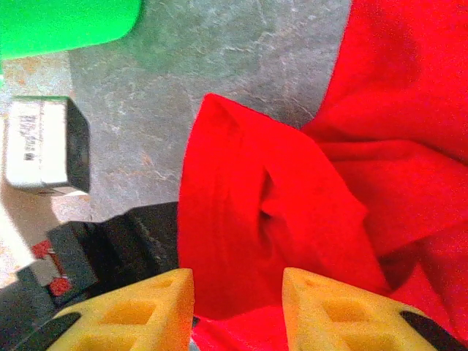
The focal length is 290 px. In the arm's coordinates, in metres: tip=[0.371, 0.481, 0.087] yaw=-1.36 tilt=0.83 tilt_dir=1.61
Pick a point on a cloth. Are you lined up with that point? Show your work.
Cloth: at (353, 199)
Spot straight below the gripper: (332, 220)
Gap right in the image: about 0.021 m
Gap up in the image: about 0.026 m
Image right, in the arm's axes = (cos(yaw), sin(yaw)) = (cos(-1.36), sin(-1.36)) = (0.209, -0.978)
Image up, in the arm's axes = (-sin(yaw), cos(yaw)) = (0.978, 0.209)
Move = gap right * image right + gap up * image up = 0.021 * (0.209, -0.978) + 0.026 * (0.978, 0.209) = (0.030, -0.015) m
Goal = tip + move = (0.371, 0.481) + (0.030, -0.015) = (0.401, 0.466) m
Length of the move = sqrt(0.030^2 + (-0.015)^2) = 0.034 m
Lined up (within 0.02 m)? 0.034 >= 0.02, so no
